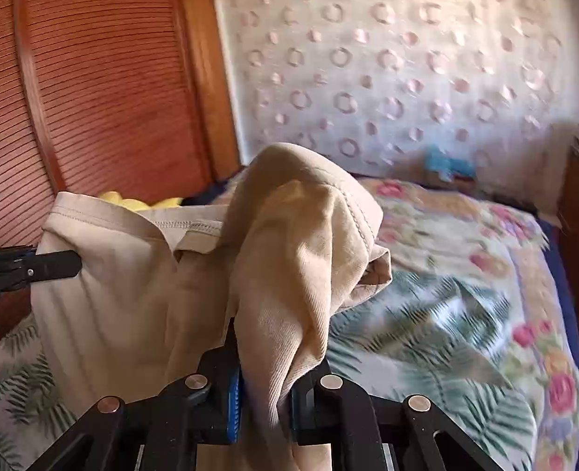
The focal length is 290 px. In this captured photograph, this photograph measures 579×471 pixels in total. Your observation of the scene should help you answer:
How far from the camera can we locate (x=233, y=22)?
1658 millimetres

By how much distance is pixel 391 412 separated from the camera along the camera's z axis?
6.9 cm

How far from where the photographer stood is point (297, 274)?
0.286ft

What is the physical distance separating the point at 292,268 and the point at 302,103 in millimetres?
1980

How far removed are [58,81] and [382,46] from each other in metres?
1.636

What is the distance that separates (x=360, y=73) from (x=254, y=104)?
814 millimetres

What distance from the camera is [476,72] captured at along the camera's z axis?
120.5cm

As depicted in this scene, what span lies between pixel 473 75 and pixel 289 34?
1.175 meters

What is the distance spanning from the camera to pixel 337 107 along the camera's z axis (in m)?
1.750

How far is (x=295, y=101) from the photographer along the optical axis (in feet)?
6.082

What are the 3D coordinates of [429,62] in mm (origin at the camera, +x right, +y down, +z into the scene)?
(830, -1003, 1324)

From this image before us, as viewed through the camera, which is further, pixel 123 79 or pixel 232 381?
pixel 123 79

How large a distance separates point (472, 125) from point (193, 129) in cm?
154.2

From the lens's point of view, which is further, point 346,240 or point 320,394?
point 346,240

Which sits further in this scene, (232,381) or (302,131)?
(302,131)

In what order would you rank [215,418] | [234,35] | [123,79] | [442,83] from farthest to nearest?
1. [234,35]
2. [442,83]
3. [123,79]
4. [215,418]

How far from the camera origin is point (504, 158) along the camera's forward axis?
134.2cm

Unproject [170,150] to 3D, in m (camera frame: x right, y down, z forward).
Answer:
(-0.513, -0.377, 1.158)

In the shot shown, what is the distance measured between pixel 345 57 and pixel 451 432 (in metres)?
1.915

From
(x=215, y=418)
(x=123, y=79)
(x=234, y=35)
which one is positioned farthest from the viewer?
(x=234, y=35)

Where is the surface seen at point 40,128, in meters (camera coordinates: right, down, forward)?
(-0.755, -0.352, 0.607)

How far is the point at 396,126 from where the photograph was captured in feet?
5.360

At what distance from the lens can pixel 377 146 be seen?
175.9 centimetres
